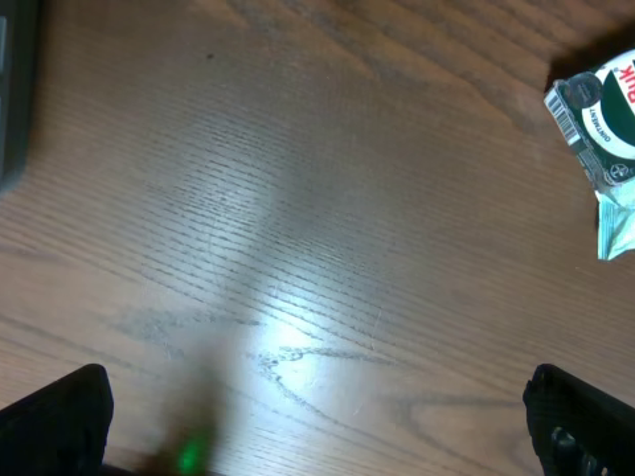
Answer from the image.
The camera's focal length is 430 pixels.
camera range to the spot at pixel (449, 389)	12.9 inches.
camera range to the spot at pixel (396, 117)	9.9 inches.
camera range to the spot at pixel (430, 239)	11.1 inches.
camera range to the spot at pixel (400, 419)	13.4 inches.
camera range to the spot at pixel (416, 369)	12.6 inches.
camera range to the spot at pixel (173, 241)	11.2 inches.
